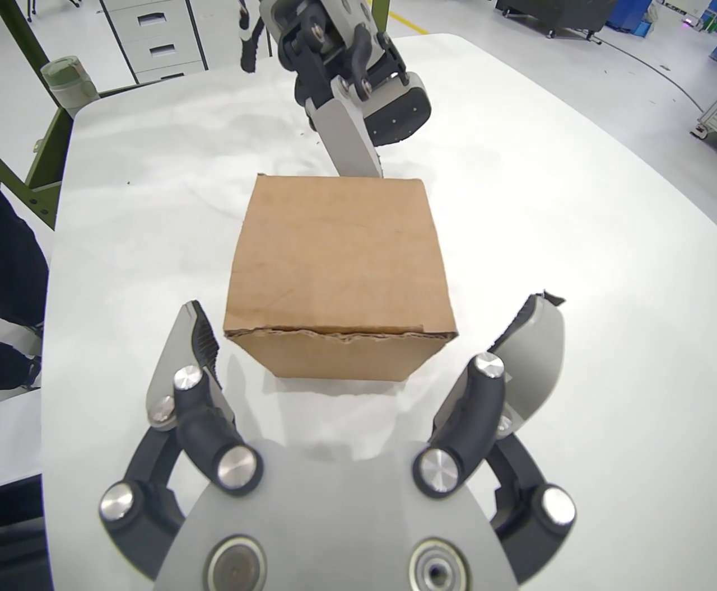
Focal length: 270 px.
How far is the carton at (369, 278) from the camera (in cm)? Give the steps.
Physical span ≈ 7.1 cm
Edge pixels: (231, 274), (446, 281)
Span in pixels = sqrt((446 - 231)^2 + (281 - 274)^2) = 215 px
Distance from the camera = focal length * physical span / span in pixels = 270 * 7.1 / 215 = 8.9 cm
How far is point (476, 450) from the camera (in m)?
0.060
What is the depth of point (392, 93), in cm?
19.5
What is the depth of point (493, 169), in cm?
25.8
